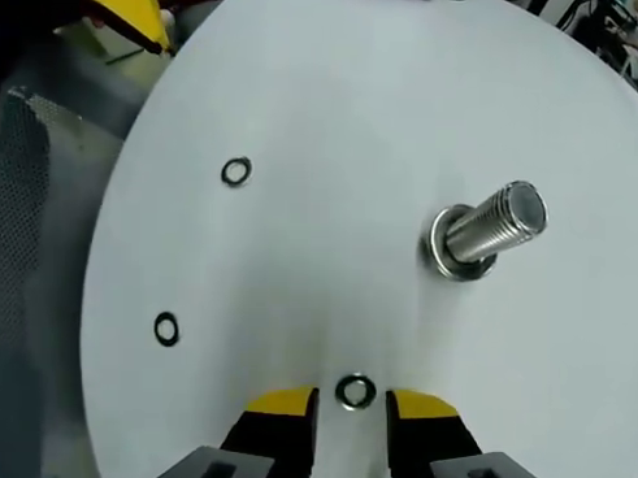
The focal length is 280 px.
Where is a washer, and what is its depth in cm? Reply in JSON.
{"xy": [357, 392], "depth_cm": 12.4}
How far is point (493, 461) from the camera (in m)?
0.051
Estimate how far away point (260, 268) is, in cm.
13.1
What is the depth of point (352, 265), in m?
0.132
